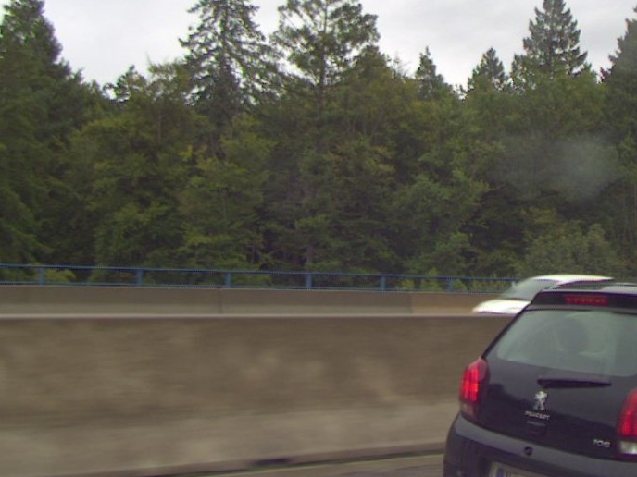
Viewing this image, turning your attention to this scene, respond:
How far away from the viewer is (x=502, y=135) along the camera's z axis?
6941 centimetres

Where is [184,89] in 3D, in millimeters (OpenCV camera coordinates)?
(-8728, -9511, 61922)

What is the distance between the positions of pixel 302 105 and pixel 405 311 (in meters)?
43.4

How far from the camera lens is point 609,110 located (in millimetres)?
78466

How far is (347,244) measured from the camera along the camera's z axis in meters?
60.4

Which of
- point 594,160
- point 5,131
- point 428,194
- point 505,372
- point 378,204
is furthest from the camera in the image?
point 594,160

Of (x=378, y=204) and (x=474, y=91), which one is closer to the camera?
(x=378, y=204)

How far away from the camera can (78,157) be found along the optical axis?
66.9 metres

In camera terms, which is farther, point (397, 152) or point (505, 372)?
point (397, 152)

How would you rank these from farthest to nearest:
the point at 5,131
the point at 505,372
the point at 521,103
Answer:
the point at 521,103, the point at 5,131, the point at 505,372

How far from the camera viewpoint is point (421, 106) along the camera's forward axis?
66.2 m

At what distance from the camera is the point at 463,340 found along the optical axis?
3.04m

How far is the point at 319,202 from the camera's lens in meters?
56.8

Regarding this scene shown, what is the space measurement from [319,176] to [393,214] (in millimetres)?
6210

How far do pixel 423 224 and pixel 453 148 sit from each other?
28.3 feet

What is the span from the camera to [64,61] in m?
75.5

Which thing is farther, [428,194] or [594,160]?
[594,160]

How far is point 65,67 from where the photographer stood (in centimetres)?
7568

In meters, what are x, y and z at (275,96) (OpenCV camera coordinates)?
(-3.28, -11.20, 75.70)

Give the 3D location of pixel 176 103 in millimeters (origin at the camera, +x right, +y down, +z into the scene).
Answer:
(-9063, -8450, 60670)

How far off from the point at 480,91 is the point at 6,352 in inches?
2563

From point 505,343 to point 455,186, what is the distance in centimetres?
5363

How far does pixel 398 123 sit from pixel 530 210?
1517 cm
